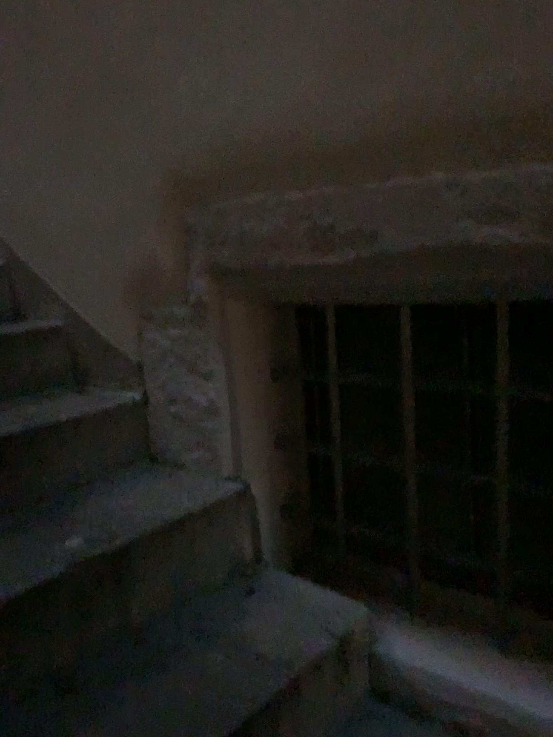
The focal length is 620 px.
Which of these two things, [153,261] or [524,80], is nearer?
[524,80]

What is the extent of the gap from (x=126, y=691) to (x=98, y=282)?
0.98 metres

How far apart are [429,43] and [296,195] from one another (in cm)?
33

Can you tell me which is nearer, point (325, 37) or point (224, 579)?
point (325, 37)

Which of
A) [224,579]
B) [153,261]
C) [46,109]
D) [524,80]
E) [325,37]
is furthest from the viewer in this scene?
[46,109]

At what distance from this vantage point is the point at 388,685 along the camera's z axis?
117 centimetres

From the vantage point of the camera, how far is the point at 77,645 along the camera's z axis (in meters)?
1.07

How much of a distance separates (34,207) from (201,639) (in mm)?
1281

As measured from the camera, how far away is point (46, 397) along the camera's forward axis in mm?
1483

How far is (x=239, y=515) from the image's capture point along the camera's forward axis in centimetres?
138

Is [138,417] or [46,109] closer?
[138,417]

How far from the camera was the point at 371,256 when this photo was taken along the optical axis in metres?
1.05

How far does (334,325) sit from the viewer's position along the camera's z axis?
1.26 meters

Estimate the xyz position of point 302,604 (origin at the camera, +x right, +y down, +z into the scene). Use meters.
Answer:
(0.05, 0.47, 1.18)

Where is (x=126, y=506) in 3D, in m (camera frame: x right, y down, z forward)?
(-0.29, 0.29, 1.22)

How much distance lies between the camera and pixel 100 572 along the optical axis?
1110 millimetres

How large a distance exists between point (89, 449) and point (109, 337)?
1.01 feet

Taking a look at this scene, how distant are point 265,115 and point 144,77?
1.25ft

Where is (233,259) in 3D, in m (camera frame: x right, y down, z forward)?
(-0.08, -0.21, 1.25)

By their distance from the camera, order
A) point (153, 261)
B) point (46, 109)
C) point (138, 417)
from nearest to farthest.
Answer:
point (153, 261), point (138, 417), point (46, 109)

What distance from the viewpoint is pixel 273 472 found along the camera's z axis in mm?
1420

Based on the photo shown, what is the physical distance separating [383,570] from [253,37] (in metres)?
1.11

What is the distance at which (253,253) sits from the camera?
1.22 m
